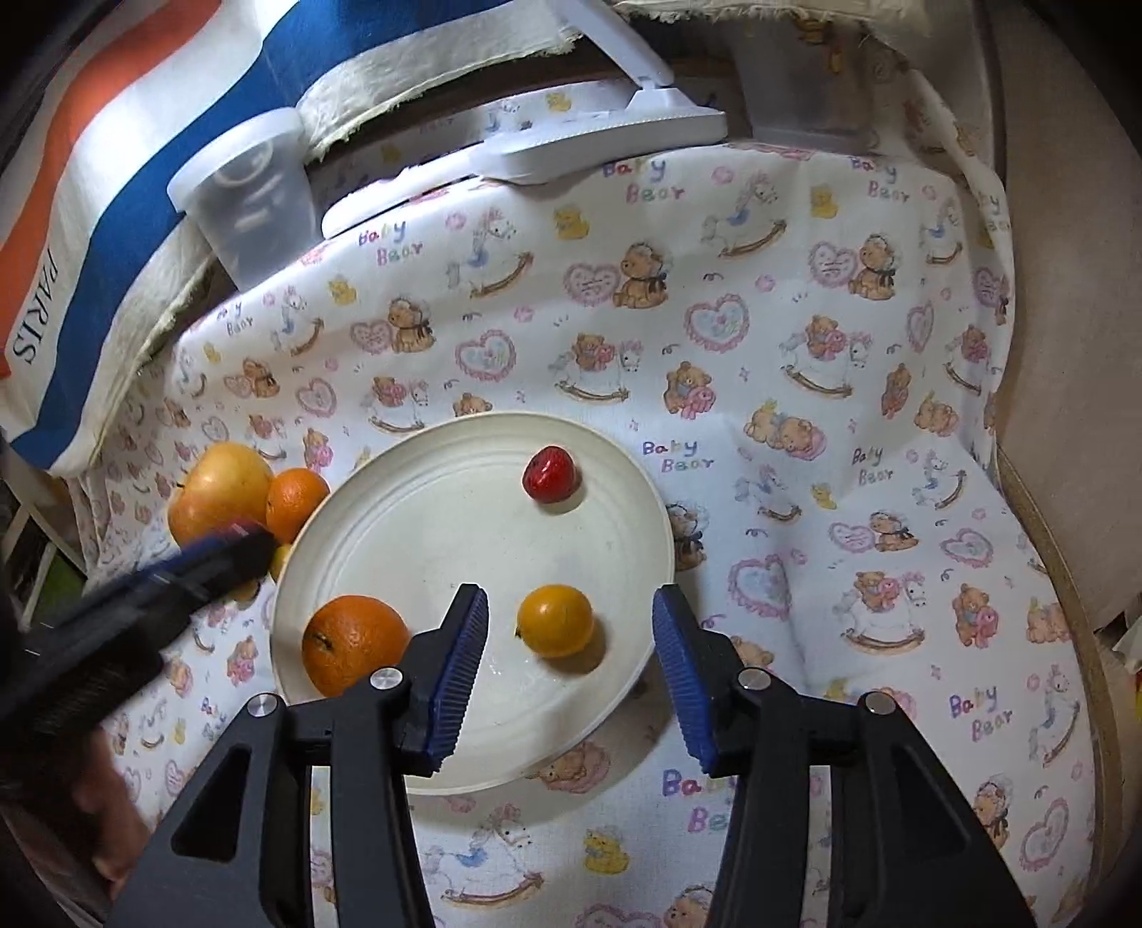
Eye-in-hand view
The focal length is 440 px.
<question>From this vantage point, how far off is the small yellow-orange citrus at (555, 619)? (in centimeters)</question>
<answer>14.7 cm</answer>
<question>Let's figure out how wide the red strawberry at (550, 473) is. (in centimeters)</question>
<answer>2.8 cm</answer>
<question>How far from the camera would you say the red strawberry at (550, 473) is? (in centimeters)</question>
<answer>20.7 cm</answer>
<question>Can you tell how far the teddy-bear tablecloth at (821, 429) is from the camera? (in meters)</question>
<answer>0.218 m</answer>
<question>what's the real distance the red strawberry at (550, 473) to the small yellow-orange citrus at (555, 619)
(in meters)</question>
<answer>0.079 m</answer>
